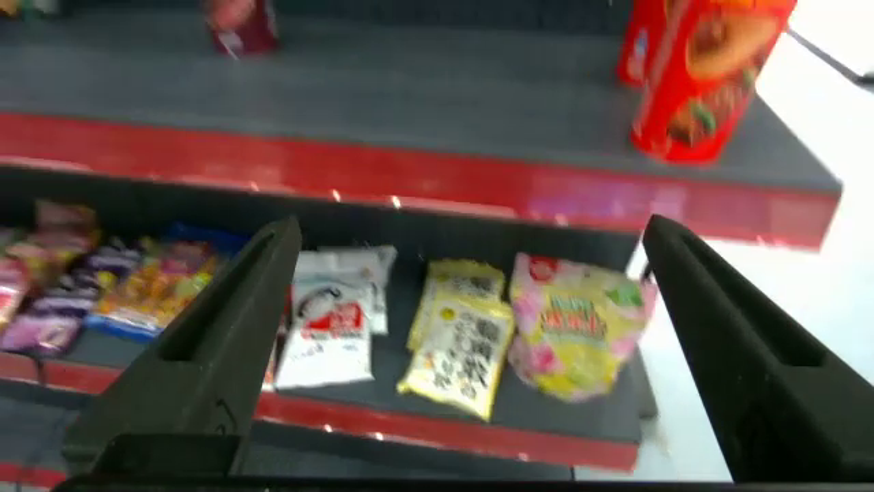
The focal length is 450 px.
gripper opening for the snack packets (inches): 4.7
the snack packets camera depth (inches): 27.0
